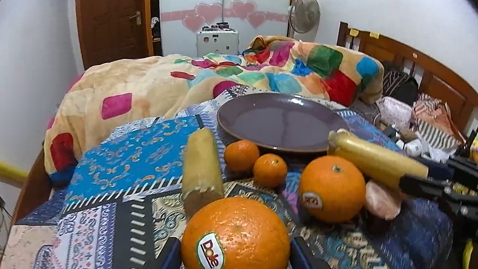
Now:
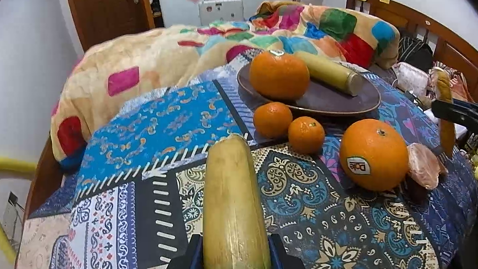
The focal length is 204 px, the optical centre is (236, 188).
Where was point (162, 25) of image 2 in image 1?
[160, 51]
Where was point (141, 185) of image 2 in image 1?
[121, 206]
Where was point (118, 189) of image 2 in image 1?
[102, 207]
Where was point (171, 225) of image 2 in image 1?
[143, 242]
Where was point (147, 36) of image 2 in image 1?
[143, 62]
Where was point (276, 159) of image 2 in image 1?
[240, 192]
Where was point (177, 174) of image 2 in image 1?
[153, 200]
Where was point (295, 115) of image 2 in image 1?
[261, 153]
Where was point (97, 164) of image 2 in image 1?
[85, 183]
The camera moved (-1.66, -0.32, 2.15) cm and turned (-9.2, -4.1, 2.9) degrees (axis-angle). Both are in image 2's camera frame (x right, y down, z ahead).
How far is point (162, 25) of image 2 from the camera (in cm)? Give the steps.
Same point in image 1: (160, 51)
Lens distortion: too large to triangulate
Depth by eye ≈ 134.1 cm
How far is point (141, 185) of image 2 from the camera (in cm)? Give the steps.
Same point in image 1: (121, 206)
Lens distortion: too large to triangulate
Depth by eye ≈ 16.8 cm
